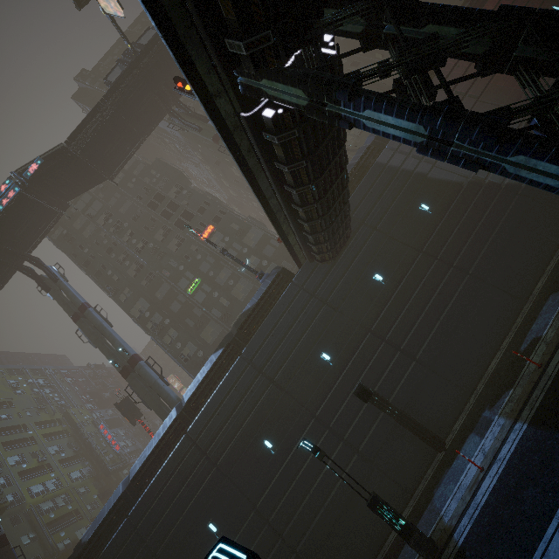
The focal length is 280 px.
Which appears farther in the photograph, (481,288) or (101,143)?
(101,143)

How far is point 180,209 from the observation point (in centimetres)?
3694

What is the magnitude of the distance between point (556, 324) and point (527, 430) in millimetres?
4870

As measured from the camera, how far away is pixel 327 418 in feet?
52.6

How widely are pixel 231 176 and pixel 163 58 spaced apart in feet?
68.9

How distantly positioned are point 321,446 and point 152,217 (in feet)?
120

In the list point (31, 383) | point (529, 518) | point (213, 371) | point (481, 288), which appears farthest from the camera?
point (31, 383)

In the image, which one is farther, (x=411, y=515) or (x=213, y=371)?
(x=213, y=371)

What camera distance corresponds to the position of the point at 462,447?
1238 centimetres

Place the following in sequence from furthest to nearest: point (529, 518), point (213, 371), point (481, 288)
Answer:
point (213, 371), point (481, 288), point (529, 518)

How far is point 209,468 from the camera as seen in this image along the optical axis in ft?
55.5

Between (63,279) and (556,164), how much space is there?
39376 millimetres

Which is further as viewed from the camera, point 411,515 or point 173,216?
point 173,216

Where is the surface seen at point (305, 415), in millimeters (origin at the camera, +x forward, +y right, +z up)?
(16594, 1530, -8064)

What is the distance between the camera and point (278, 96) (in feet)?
24.5

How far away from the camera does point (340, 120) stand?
22.4 ft

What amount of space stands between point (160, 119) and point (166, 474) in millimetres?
35353

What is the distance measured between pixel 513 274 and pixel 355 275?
8666mm

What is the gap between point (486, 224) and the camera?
17.0 m

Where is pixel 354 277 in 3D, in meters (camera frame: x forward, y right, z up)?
(18.11, 4.84, 0.14)

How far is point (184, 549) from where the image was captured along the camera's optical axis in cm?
1612

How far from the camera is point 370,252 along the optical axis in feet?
60.0

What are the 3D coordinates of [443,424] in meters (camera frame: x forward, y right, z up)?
(14.72, 8.62, -7.66)
